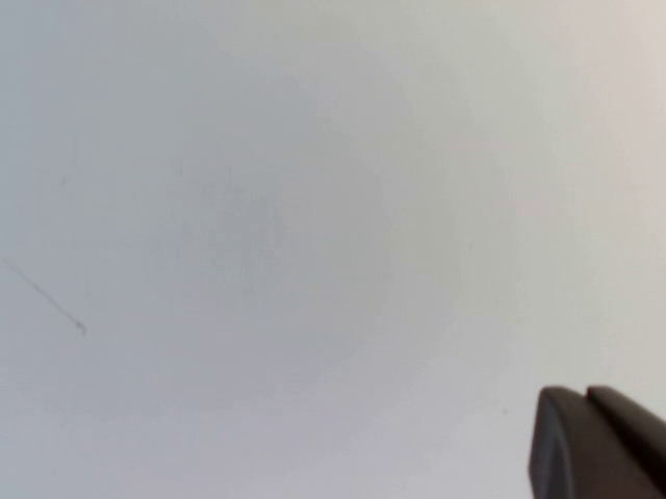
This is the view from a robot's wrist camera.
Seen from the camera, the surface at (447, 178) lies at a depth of 52.3 cm.
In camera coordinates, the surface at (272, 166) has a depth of 51.9 cm.
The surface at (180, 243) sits 52.9 cm from the camera.
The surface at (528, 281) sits 53.9 cm from the camera.
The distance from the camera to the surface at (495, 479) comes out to 56.8 cm.
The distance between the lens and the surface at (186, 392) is 55.1 cm.
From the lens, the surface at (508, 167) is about 52.2 cm away.
